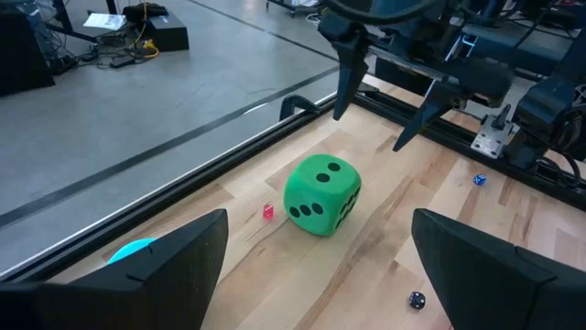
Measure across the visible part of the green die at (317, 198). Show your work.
True size ≈ 10.3 cm
Edge pixels: (303, 228), (337, 158)
Size in the image = √((337 − 303)² + (228 − 158)²) = 78 px
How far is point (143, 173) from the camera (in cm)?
161.9
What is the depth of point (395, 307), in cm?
33.7
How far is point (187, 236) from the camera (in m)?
0.079
